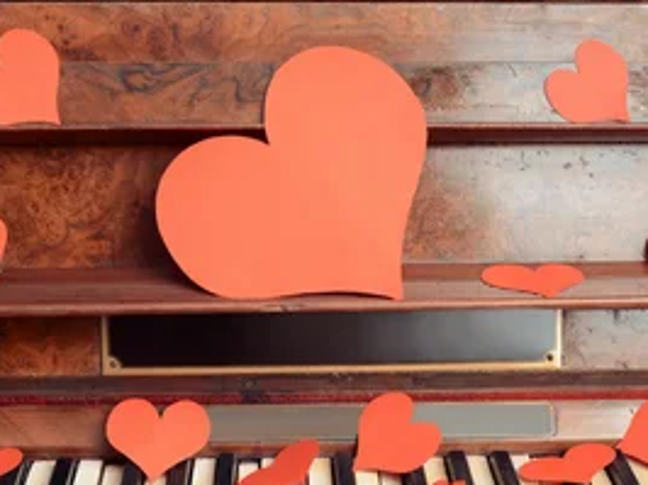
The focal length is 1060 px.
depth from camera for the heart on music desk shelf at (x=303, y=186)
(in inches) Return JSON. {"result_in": 21.2}
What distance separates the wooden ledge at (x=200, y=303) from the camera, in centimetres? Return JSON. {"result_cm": 51.7}
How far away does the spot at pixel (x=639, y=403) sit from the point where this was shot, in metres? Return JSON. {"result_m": 0.572}
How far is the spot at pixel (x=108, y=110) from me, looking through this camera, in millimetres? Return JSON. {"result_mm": 524}
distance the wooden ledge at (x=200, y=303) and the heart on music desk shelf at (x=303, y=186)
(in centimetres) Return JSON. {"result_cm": 8.1}
